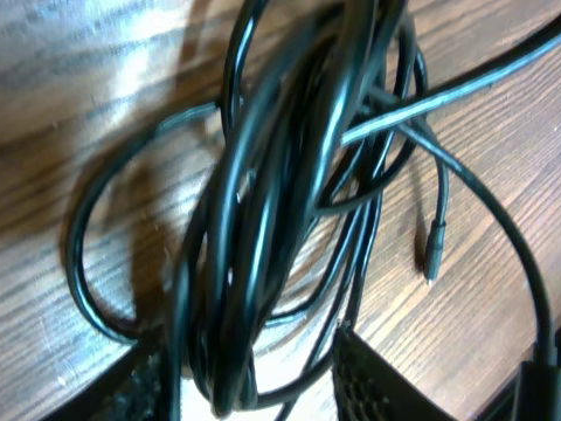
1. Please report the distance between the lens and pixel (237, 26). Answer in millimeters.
111
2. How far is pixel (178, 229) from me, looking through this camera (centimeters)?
12.4
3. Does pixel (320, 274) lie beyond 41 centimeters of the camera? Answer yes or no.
No.
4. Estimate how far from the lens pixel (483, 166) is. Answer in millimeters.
211
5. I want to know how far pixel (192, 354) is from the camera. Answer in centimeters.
9.1
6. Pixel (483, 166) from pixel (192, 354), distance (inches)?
7.4
